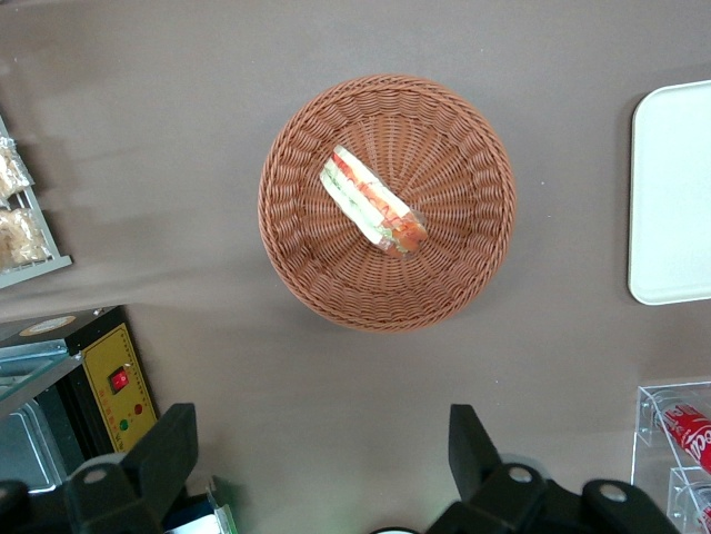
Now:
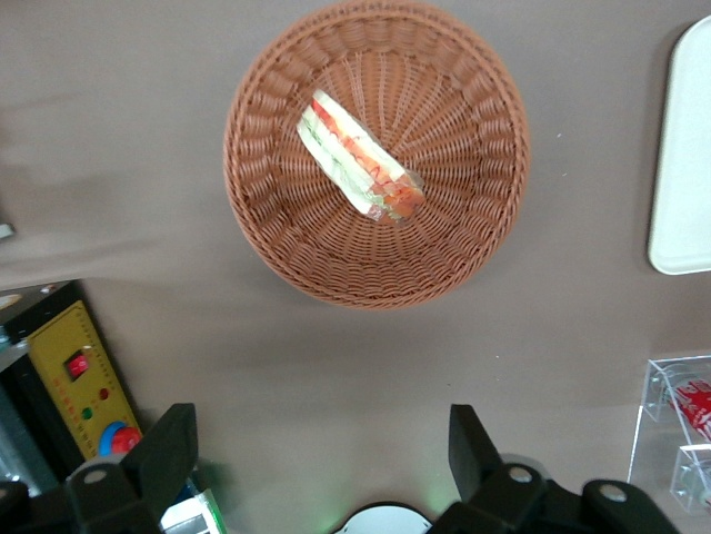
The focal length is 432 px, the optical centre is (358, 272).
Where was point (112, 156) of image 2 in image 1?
[162, 198]
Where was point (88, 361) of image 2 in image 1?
[127, 377]
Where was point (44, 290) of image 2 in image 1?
[96, 313]
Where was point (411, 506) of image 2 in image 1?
[418, 532]
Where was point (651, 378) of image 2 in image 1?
[642, 404]
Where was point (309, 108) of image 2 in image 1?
[330, 160]
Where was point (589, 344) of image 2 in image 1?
[581, 370]
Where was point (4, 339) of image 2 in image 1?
[64, 351]
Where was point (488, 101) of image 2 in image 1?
[479, 155]
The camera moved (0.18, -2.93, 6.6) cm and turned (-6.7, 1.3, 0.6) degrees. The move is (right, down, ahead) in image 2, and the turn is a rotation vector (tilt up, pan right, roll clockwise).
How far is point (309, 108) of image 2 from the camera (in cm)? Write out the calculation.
Same point in image 1: (330, 160)
Lens distortion: small
With the camera's turn undone = (330, 160) rotated by (6.7, -1.3, -0.6) degrees = (317, 104)
Parallax in x = 317 - 309 = 8 px, too small to triangulate
Depth ≈ 42.6 cm
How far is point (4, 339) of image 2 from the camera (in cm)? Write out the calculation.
Same point in image 1: (64, 351)
Lens distortion: small
With the camera's turn undone = (64, 351) rotated by (6.7, -1.3, -0.6) degrees = (55, 304)
Parallax in x = 55 - 4 = 51 px
Pixels from centre = 55 - 358 = -303 px
Depth = (focal length × move right - pixels from centre × move ahead) / parallax = (432 × 0.18 - (-303) × 6.6) / 51 = (77.76 - (-1999.8)) / 51 = 2077.56 / 51 = 40.7 cm
